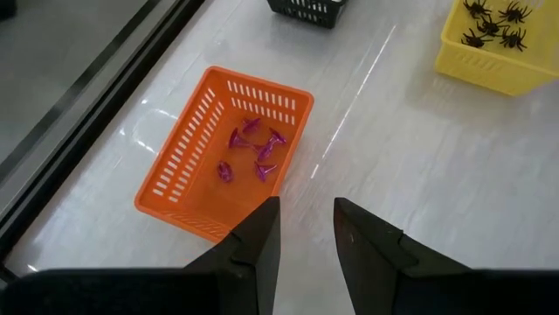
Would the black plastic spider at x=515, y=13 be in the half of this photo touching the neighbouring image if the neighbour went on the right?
yes

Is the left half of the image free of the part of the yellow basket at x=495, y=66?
yes

